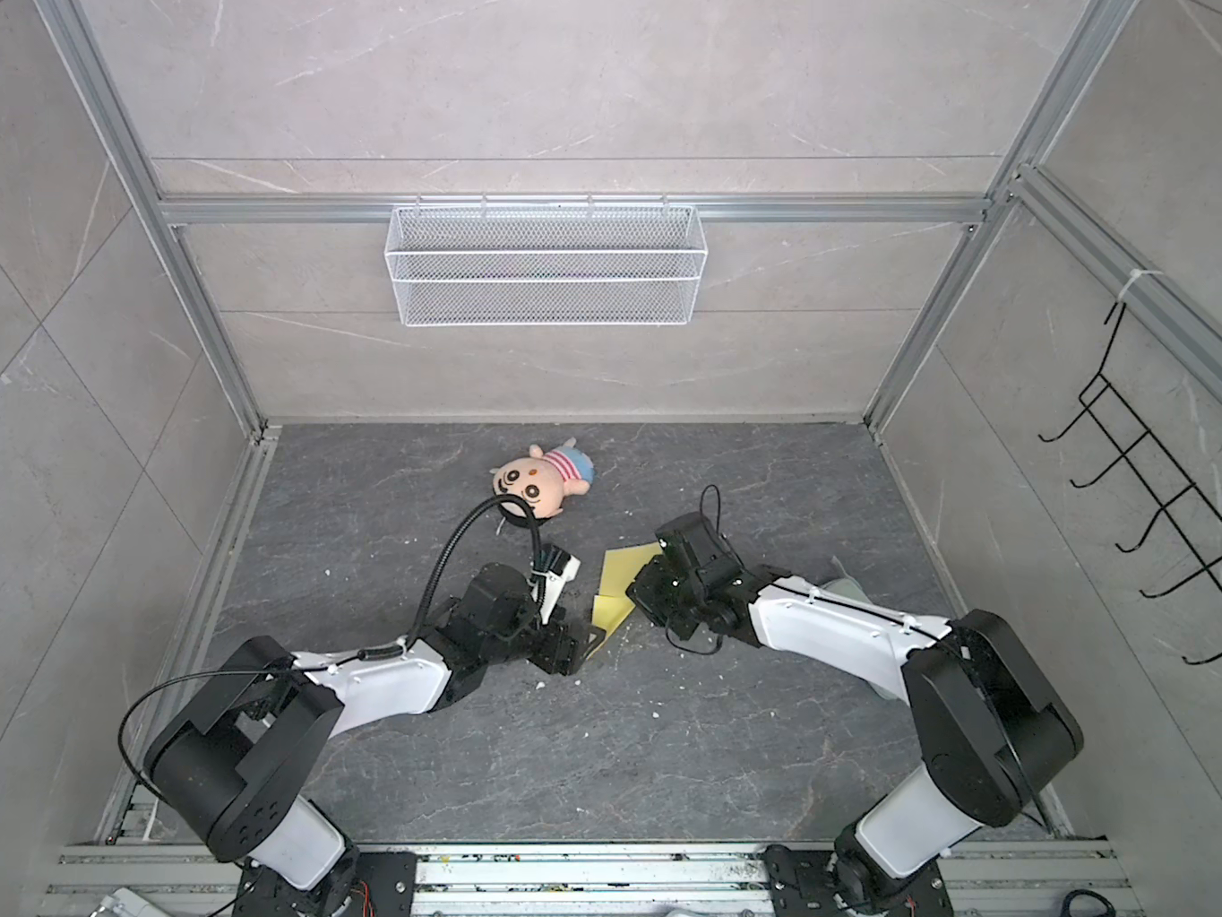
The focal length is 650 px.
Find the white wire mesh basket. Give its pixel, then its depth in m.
(606, 275), 0.959 m
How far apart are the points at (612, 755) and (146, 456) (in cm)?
77.3
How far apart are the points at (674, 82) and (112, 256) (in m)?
0.77
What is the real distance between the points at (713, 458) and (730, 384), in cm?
14.5
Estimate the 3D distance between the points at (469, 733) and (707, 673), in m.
0.34
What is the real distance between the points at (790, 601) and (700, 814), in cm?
35.1
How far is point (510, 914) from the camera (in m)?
0.74
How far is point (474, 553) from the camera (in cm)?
104.9
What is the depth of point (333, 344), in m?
1.14
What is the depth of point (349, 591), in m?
1.00
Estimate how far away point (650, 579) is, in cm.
83.6
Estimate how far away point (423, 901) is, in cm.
74.4
